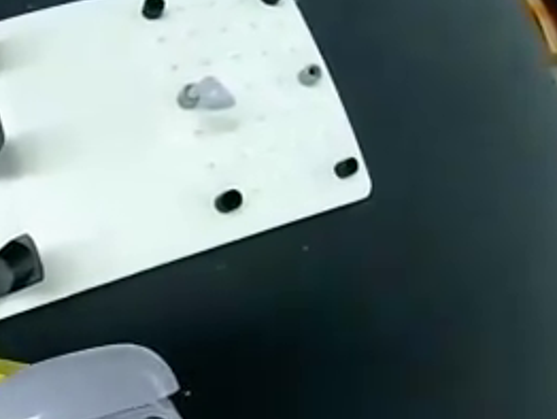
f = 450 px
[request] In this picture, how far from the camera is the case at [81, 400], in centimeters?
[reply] 7.7 cm
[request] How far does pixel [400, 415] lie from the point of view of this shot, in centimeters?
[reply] 28.2 cm
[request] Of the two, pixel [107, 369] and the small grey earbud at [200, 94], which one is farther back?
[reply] the small grey earbud at [200, 94]
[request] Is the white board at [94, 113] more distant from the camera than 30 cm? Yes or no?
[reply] no
